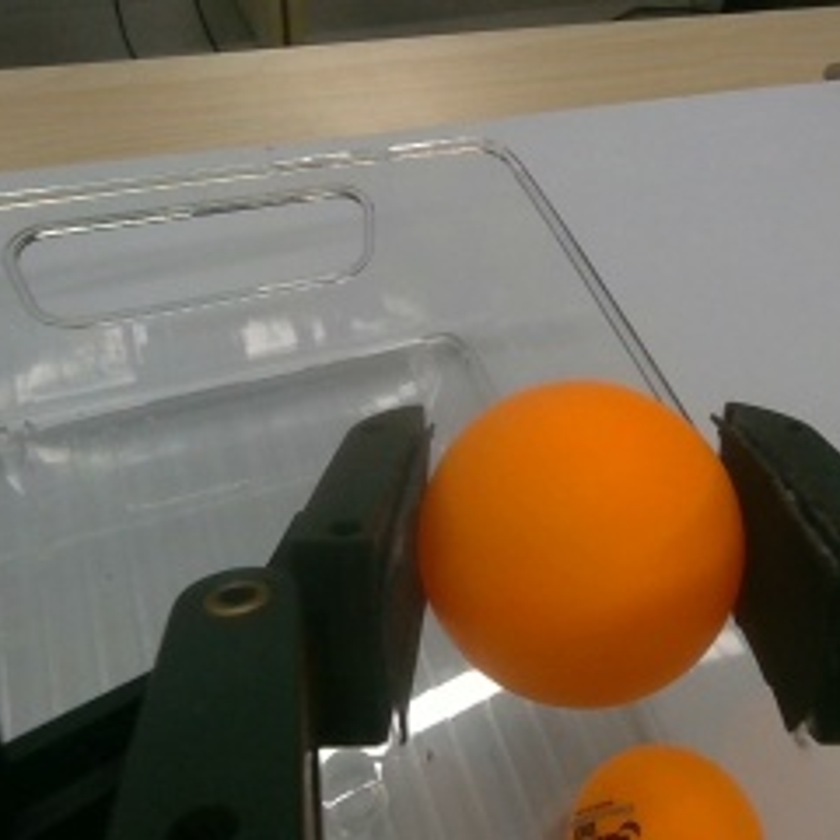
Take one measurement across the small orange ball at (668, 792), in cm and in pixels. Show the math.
Physical size ~ 3.2 cm
Edges: (582, 792), (740, 792)
Size in the image = 740 - 582 = 158 px
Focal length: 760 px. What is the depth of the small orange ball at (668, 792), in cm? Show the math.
Distance from the camera = focal length * physical size / size in the image = 760 * 3.2 / 158 = 15.4 cm
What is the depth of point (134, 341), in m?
0.24
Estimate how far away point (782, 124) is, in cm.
37.0
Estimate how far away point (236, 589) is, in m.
0.07
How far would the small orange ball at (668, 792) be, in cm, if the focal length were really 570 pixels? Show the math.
Distance from the camera = focal length * physical size / size in the image = 570 * 3.2 / 158 = 11.5 cm
